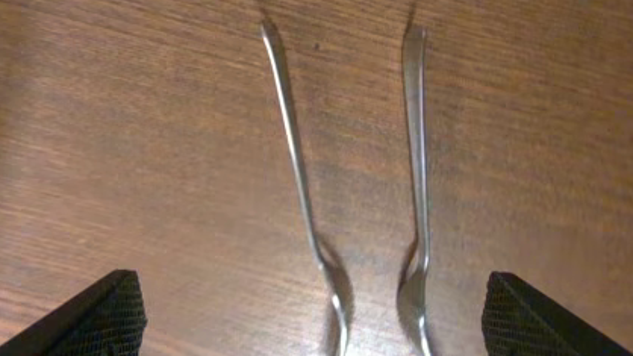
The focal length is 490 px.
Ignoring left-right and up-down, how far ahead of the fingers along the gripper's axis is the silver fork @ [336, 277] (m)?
About 0.126 m.
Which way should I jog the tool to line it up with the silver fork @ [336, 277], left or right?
The silver fork @ [336, 277]? right.
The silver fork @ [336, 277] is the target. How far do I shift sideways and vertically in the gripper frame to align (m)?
You'd move 0.014 m to the right and 0.112 m down.
